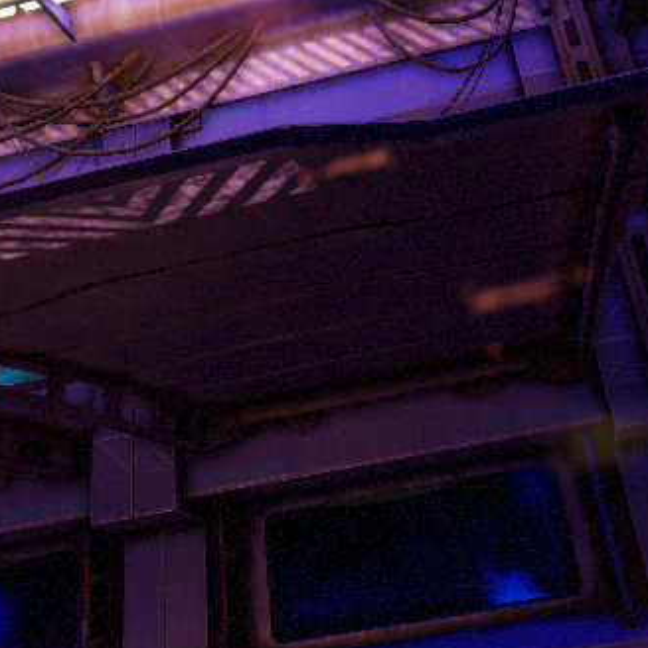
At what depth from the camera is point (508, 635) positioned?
5.90 metres

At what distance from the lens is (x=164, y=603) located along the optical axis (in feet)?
23.1

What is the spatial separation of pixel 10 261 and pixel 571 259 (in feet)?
9.96

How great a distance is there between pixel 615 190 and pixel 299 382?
4.09 metres

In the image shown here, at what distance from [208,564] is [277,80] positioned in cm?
517

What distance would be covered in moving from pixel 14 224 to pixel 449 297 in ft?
9.07

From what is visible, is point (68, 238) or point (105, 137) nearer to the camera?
point (68, 238)

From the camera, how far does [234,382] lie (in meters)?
5.96

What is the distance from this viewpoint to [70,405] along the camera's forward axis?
15.8 ft

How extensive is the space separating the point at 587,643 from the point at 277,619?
9.87 feet

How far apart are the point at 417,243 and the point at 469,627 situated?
4.41m

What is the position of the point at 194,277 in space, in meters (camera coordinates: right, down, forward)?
(-0.63, -0.26, 3.33)

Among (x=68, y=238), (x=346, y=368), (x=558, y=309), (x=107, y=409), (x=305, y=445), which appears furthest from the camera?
(x=305, y=445)

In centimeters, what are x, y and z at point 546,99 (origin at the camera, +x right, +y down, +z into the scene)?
(77, -78, 201)

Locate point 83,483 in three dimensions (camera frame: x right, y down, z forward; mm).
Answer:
(-2298, 1486, 7117)

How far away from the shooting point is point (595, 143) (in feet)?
7.41

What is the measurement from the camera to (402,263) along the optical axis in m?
3.54

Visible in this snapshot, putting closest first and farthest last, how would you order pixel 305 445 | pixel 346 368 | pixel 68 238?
pixel 68 238, pixel 346 368, pixel 305 445

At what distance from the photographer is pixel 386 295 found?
162 inches

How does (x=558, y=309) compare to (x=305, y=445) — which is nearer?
(x=558, y=309)

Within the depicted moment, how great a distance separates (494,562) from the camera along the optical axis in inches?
252

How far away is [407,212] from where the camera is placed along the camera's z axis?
2786 mm

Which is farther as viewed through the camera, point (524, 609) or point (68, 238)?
point (524, 609)
